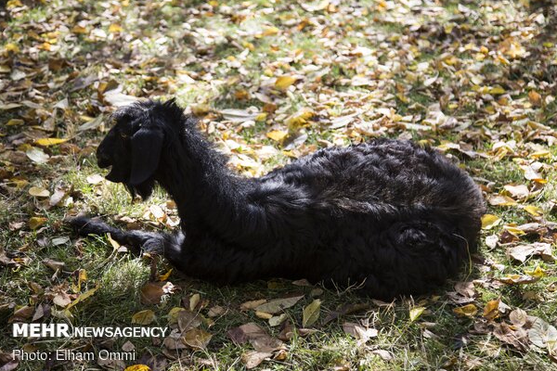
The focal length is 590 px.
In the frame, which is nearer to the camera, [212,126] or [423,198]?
[423,198]

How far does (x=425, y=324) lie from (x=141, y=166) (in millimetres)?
1869

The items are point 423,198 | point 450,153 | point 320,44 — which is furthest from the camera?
point 320,44

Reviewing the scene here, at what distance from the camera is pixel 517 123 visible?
5433 millimetres

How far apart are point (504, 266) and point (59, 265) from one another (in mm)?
2907

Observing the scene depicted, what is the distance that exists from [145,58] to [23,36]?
1.52 metres

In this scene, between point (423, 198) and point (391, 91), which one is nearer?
point (423, 198)

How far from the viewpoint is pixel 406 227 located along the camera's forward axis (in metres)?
3.59

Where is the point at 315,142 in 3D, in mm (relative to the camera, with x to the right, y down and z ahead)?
(334, -393, 5356)

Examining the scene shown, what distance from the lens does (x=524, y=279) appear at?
11.9 ft

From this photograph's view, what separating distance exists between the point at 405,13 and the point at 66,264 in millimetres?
5964

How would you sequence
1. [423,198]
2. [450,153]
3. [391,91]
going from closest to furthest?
[423,198] → [450,153] → [391,91]

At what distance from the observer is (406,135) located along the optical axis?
5344 millimetres

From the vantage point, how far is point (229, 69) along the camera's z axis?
22.0ft

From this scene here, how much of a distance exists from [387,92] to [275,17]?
2551 mm

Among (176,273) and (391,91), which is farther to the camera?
(391,91)

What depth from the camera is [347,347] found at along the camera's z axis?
3242 millimetres

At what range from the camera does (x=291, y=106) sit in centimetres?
591

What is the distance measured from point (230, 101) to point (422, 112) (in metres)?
1.93

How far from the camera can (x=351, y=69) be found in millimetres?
6678

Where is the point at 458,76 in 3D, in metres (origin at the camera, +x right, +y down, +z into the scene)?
(1.94, -1.18, 6.33)

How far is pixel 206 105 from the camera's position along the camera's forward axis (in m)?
5.88

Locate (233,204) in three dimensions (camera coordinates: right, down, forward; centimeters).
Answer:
(-27, 12, 356)
